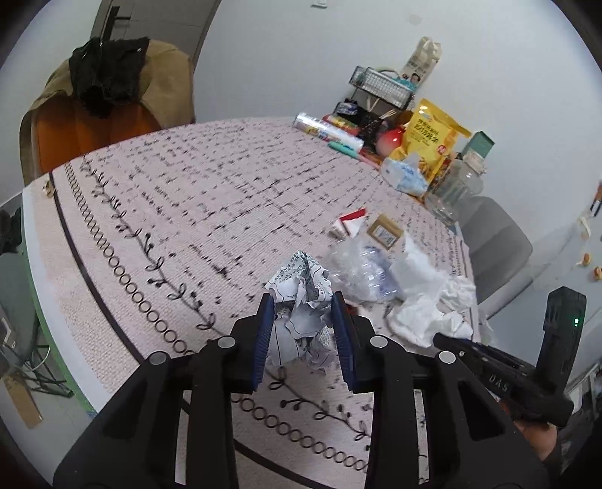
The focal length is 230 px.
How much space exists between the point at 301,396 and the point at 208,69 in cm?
184.3

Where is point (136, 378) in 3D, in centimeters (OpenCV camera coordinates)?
(-5.3, 4.4, 5.0)

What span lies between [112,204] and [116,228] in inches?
1.62

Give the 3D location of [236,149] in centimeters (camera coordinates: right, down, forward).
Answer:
(-11.4, -16.4, 38.2)

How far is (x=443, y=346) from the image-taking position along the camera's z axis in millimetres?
185

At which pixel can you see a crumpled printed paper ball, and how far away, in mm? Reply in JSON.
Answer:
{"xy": [301, 298], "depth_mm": 127}

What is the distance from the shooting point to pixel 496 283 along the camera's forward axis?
1.865 feet

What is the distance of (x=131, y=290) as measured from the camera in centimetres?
15.1

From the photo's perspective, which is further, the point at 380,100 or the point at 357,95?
the point at 357,95

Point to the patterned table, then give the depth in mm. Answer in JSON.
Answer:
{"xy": [169, 195], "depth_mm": 241}

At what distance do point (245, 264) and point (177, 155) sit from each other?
21.9 cm

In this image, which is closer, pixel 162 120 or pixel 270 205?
pixel 270 205

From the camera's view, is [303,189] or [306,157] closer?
[303,189]

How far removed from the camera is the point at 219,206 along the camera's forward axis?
26.1 centimetres

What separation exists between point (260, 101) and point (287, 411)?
56.18 inches

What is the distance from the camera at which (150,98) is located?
1.388ft

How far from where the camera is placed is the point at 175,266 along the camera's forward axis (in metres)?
0.186

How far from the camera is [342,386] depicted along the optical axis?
0.168 metres

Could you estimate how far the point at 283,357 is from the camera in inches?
4.86
